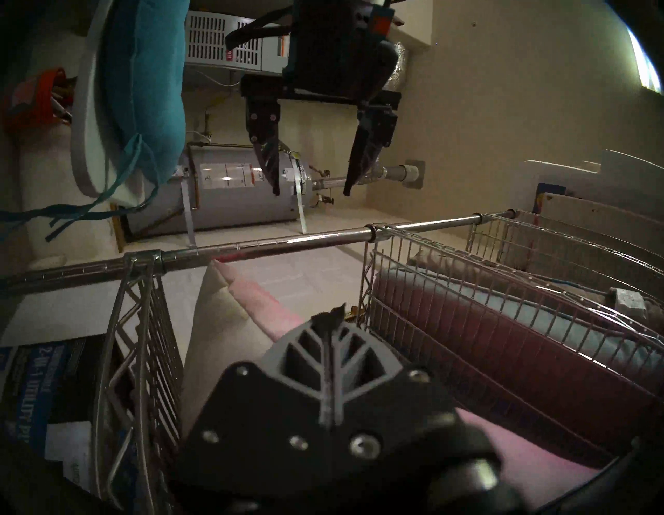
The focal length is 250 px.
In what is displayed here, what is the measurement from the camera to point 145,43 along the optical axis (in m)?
0.21

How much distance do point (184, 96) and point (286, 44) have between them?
35.47 inches

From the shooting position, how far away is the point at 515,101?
1639 millimetres

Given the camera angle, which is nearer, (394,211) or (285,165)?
(285,165)

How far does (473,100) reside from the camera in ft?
6.33

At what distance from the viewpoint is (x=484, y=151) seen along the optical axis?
6.369ft

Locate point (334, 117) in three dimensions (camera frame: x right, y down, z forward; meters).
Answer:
(0.064, -1.442, 2.630)

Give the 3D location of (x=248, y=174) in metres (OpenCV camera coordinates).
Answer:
(-0.608, -0.590, 1.884)

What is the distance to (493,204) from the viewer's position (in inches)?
77.19

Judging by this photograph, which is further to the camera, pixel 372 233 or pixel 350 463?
pixel 372 233

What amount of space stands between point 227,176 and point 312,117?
1.24 meters

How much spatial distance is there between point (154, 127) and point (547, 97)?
7.598 ft

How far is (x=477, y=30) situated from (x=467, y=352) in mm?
2671

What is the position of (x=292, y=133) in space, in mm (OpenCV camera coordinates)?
(-359, -1184, 2456)

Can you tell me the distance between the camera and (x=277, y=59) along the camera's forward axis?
1.56 metres

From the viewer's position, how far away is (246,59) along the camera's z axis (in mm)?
1459

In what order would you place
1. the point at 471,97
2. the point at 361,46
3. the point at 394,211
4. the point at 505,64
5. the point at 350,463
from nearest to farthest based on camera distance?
the point at 350,463, the point at 361,46, the point at 505,64, the point at 471,97, the point at 394,211

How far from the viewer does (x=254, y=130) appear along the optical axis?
0.20m

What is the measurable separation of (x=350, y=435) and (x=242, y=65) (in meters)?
1.95

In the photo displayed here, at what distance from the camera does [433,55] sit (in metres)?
2.14

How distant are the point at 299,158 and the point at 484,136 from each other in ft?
5.15

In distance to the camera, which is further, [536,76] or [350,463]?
[536,76]

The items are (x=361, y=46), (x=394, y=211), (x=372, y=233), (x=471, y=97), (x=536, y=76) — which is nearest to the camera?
(x=361, y=46)
